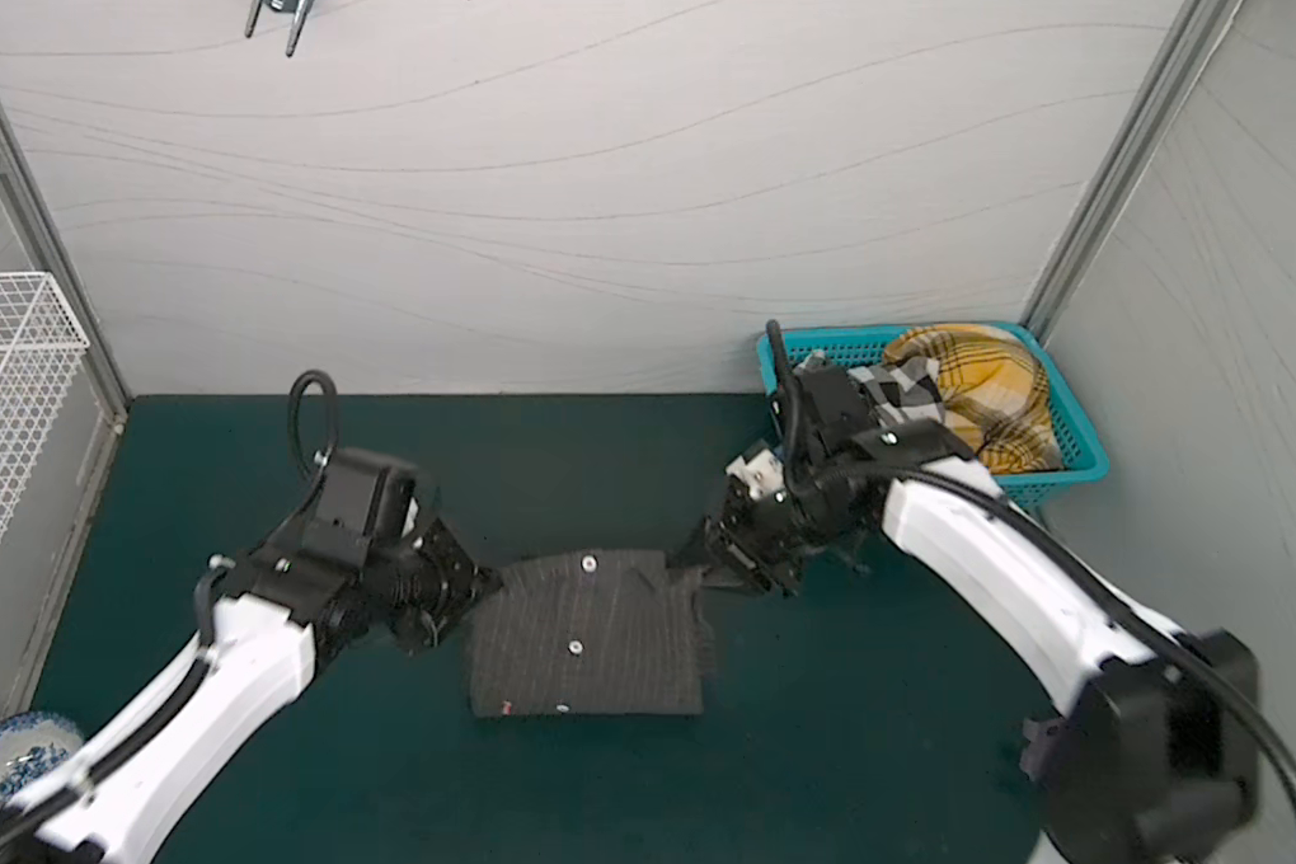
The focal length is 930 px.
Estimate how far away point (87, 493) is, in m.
1.205
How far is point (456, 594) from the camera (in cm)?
73.2
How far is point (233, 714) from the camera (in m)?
0.517
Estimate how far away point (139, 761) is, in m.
0.468
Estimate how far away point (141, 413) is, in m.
1.256
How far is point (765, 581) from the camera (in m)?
0.789
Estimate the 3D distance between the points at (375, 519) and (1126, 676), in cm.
45.7
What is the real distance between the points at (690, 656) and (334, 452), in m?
0.416
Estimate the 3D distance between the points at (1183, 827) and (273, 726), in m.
0.503
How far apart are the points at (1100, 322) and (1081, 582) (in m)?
0.718
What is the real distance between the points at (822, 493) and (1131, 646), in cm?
21.3
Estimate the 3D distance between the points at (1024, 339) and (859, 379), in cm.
22.9
